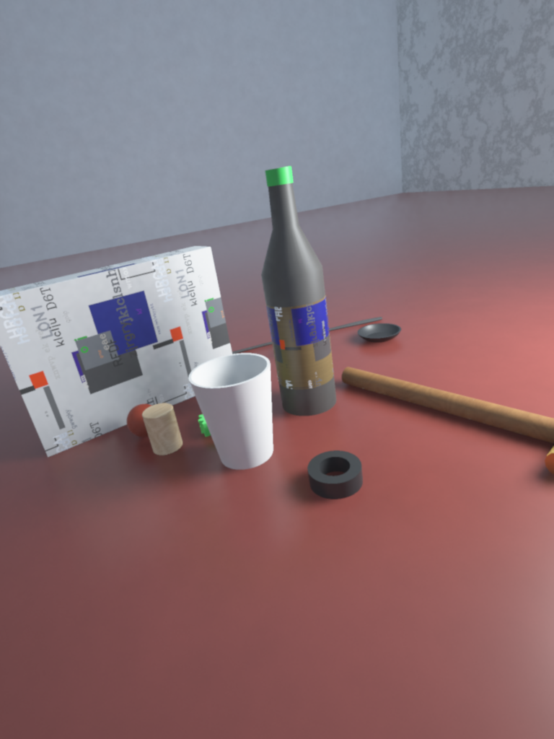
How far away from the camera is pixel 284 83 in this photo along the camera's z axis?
3.383m

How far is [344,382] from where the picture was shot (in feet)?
2.106

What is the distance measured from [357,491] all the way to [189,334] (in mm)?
352

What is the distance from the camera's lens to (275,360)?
57.6cm

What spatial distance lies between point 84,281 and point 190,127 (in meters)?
3.208

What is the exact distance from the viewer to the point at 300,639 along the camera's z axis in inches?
11.92

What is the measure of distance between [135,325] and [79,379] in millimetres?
103

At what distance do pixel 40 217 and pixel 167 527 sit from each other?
334.0 centimetres

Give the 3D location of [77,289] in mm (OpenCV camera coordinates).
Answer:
(-251, -100, 551)

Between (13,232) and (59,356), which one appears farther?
(13,232)

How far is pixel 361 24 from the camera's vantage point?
11.291 ft

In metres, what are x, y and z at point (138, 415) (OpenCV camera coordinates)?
(-0.180, 0.059, 0.568)

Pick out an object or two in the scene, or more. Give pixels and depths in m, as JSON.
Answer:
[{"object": "bowl", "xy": [379, 332], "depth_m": 0.813}]

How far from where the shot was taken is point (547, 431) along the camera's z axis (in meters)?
0.445

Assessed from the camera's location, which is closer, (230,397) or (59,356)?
(230,397)

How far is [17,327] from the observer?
523 millimetres

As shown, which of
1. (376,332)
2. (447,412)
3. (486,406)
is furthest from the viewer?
(376,332)

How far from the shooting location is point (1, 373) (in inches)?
36.73
